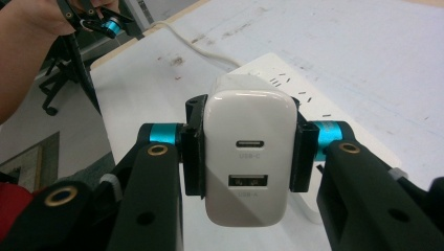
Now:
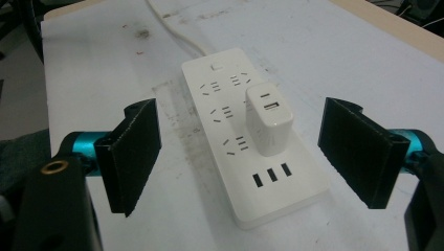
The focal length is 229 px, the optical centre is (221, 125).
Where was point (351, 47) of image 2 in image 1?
[385, 27]
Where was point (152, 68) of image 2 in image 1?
[192, 89]
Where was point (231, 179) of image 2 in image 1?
hidden
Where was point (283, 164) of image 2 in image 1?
hidden
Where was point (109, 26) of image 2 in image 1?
[146, 61]
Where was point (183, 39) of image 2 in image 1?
[215, 57]
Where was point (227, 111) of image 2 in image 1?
hidden
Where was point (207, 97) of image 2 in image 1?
hidden
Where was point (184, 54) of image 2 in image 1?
[219, 71]
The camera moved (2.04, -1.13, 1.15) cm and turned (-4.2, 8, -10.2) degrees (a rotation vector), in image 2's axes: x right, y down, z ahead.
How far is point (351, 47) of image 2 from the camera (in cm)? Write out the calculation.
In image 1: (385, 27)
Lens distortion: small
Without the rotation = (385, 27) rotated by (4.2, -8, 10.2) degrees = (359, 43)
Parallax in x = 359 − 351 = 8 px, too small to triangulate
Estimated depth ≈ 34.1 cm
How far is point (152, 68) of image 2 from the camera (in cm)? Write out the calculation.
In image 1: (192, 89)
Lens distortion: small
Without the rotation = (192, 89) rotated by (4.2, -8, 10.2) degrees = (167, 63)
Parallax in x = 167 − 152 = 15 px
Pixels from centre = 167 − 221 = -54 px
Depth = (focal length × move right − pixels from centre × move ahead) / parallax = (229 × 2.04 − (-54) × 1.15) / 15 = (467.16 − (-62.1)) / 15 = 529.26 / 15 = 35.3 cm
